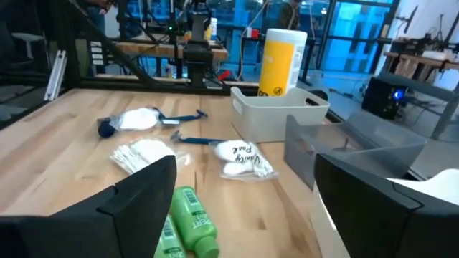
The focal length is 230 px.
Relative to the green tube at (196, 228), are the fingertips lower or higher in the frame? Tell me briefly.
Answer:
The fingertips are higher in the frame.
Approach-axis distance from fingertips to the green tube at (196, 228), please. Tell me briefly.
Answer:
Roughly 4 inches.
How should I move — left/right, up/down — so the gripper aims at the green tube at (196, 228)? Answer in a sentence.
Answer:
It needs 2 inches to the left and 5 inches down.
